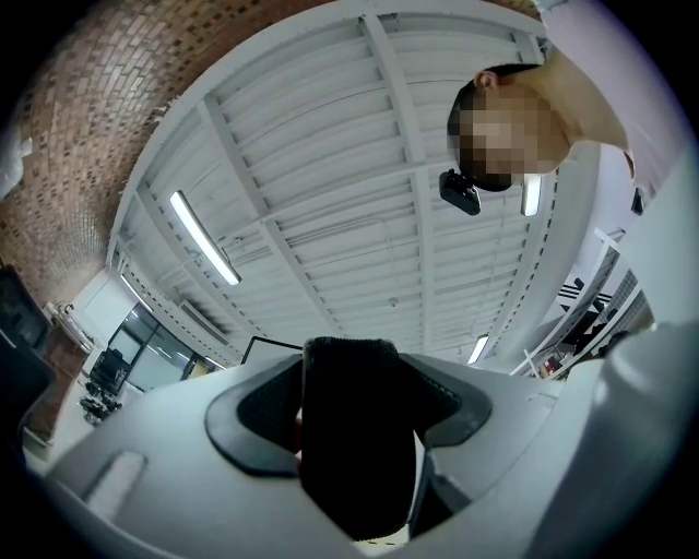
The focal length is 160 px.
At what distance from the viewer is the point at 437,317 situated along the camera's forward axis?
8.736 feet

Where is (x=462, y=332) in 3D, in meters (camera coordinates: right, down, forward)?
(2.367, 1.145, 2.957)

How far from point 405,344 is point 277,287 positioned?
2787mm

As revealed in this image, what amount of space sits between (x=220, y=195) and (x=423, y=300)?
300.5cm

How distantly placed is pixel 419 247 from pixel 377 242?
49.2cm

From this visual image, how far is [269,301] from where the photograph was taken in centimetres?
267.2

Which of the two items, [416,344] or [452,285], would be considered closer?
[452,285]

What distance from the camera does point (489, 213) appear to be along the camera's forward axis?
1.460 metres

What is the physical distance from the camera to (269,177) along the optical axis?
1431mm

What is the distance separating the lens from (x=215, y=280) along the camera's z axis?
2445mm

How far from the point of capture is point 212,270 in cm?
229.4

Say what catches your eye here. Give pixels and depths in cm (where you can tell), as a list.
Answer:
- white ribbed ceiling (328,163): 134.8 cm
- brick wall (99,120)

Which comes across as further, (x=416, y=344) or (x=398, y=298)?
(x=416, y=344)

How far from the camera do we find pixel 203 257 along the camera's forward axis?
6.989 ft

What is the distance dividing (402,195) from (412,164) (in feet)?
1.157

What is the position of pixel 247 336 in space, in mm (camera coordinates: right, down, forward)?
(-2507, 1454, 3545)

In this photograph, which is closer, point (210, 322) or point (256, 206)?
point (256, 206)

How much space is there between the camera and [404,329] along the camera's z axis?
2.921 metres
